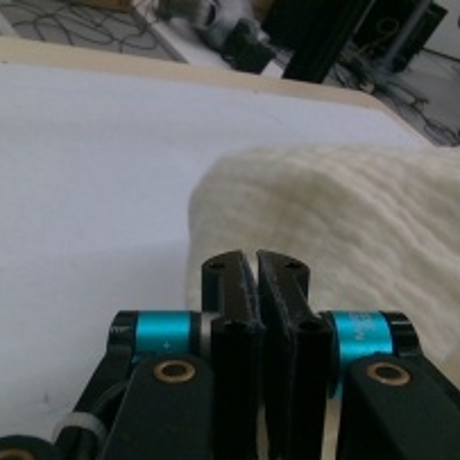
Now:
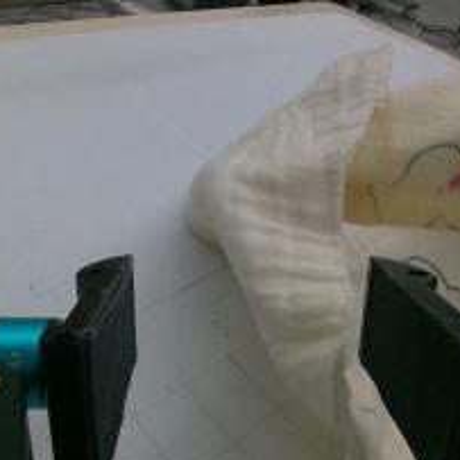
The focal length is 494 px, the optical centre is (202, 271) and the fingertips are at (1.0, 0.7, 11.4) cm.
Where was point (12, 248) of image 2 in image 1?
[31, 338]
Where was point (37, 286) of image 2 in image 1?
[52, 398]
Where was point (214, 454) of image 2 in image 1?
out of view
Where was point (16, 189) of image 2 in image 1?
[45, 257]
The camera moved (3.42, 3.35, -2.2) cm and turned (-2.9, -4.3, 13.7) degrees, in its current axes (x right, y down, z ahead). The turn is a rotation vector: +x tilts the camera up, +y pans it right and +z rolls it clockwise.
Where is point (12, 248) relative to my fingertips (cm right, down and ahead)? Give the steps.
Same point in image 1: (31, 338)
Lens distortion: small
Without the rotation = (31, 338) rotated by (2.9, 4.3, -13.7) degrees = (89, 345)
Disparity in y = 345 - 248 = 97 px
Pixels from centre = 345 - 271 = 74 px
Depth = (focal length * move down - pixels from centre * move ahead) / disparity = (494 * 3.35 - 74 * (-2.2)) / 97 = (1654.9 - (-162.8)) / 97 = 1817.7 / 97 = 18.7 cm
Right of the camera = (x - centre x) * depth / focal length = (12 - 202) * 18.7 / 494 = -7.2 cm
Down from the camera = (y - centre y) * depth / focal length = (248 - 271) * 18.7 / 494 = -0.9 cm
From the fingertips = (right, down, depth) - fingertips = (-7.2, -0.9, 18.7) - (1.0, 0.7, 11.4) = (-8.2, -1.6, 7.3) cm
Between the fingers? no
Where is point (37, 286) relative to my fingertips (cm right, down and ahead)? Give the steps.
Same point in image 1: (52, 398)
Lens distortion: small
Without the rotation = (52, 398) rotated by (2.9, 4.3, -13.7) degrees = (123, 396)
Disparity in y = 396 - 286 = 110 px
Pixels from centre = 396 - 271 = 125 px
Depth = (focal length * move down - pixels from centre * move ahead) / disparity = (494 * 3.35 - 125 * (-2.2)) / 110 = (1654.9 - (-275)) / 110 = 1929.9 / 110 = 17.5 cm
Right of the camera = (x - centre x) * depth / focal length = (37 - 202) * 17.5 / 494 = -5.8 cm
Down from the camera = (y - centre y) * depth / focal length = (286 - 271) * 17.5 / 494 = 0.5 cm
From the fingertips = (right, down, depth) - fingertips = (-5.8, 0.5, 17.5) - (1.0, 0.7, 11.4) = (-6.8, -0.2, 6.1) cm
Between the fingers? no
